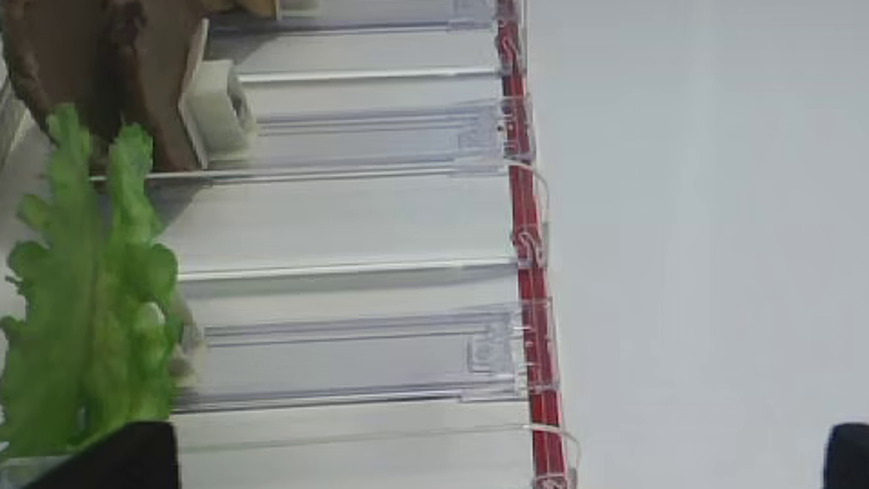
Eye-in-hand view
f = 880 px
[request] Is the strip of image to the left of the green lettuce wider than the strip to its right?
[reply] No
[request] To push the green lettuce away from the gripper, which side of it should your hand go on, right or left, as seen from the camera?
[reply] Right
